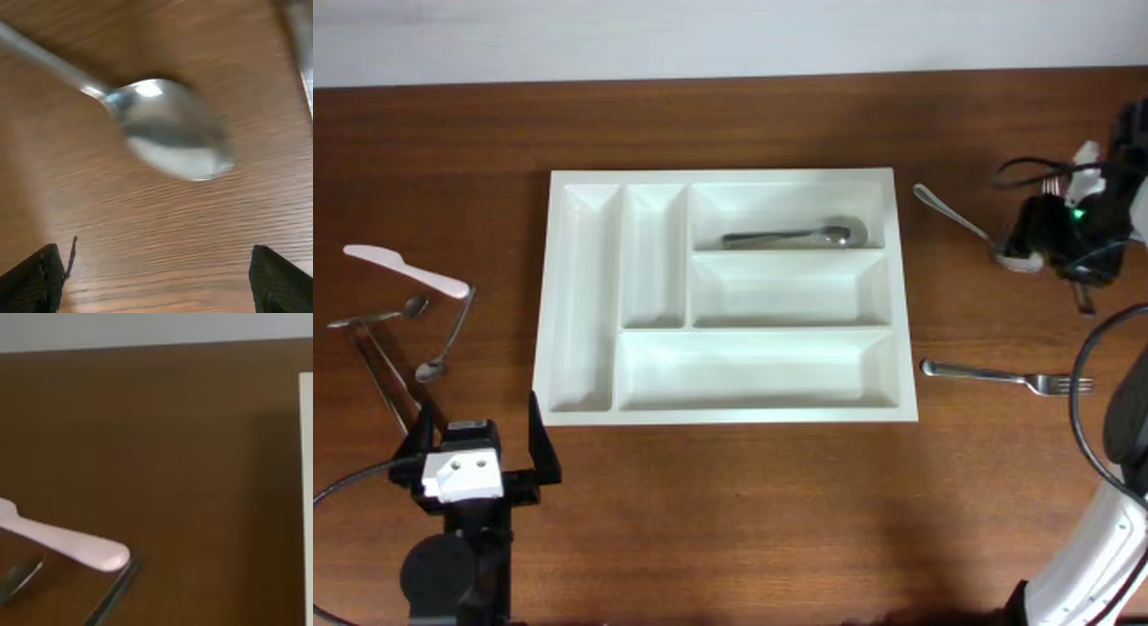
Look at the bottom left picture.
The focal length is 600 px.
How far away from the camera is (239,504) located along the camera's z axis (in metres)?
0.393

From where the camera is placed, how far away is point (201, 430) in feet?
1.557

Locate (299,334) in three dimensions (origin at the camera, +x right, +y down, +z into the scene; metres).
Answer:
(0.145, -0.137, 0.590)

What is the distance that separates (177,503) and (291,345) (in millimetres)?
259

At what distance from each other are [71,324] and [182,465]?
0.865 ft

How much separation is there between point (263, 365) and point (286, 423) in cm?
10.5

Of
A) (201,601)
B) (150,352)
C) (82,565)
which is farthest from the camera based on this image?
(150,352)

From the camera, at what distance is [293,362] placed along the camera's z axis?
551 mm

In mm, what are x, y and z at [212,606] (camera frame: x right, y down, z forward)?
(31, 73, 326)

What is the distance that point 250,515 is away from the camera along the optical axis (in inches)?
14.98

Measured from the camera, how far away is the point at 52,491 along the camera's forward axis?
0.438 metres

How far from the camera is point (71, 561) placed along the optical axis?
373mm

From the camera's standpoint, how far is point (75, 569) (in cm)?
36.6

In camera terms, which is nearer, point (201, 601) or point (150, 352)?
point (201, 601)

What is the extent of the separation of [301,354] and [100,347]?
0.212m

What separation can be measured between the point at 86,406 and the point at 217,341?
0.164 m

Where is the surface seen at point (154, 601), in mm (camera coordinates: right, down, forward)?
(0, 71, 336)

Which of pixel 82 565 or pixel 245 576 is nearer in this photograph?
pixel 245 576

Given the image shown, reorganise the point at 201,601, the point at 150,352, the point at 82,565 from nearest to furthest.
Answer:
the point at 201,601
the point at 82,565
the point at 150,352

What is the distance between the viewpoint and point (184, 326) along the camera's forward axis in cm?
60.8

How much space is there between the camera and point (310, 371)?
0.531 metres

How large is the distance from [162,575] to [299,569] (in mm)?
78

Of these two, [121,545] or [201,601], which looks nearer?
[201,601]
